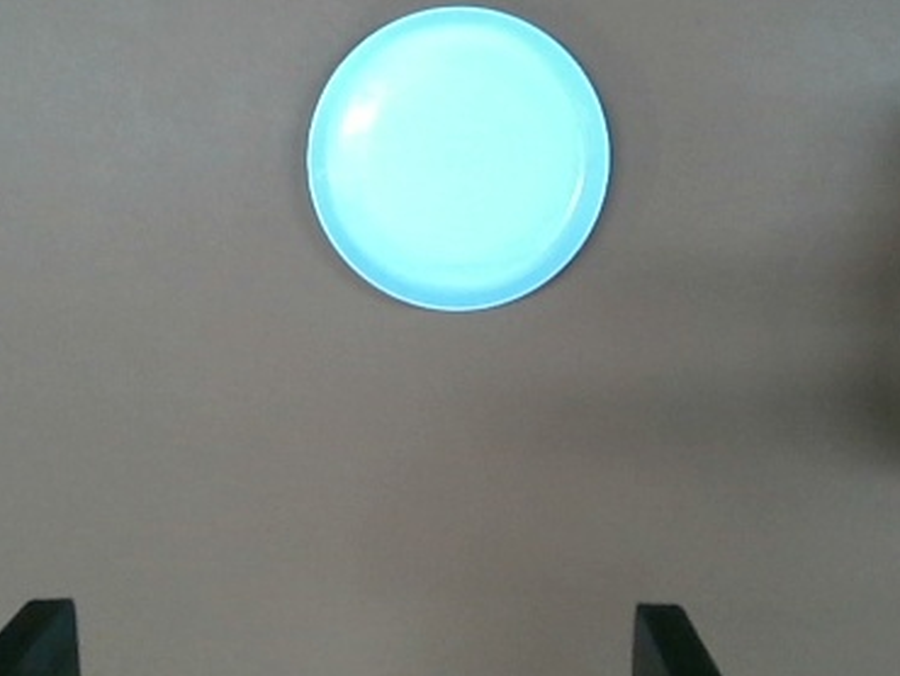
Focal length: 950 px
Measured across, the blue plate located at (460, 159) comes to 7.3 inches.
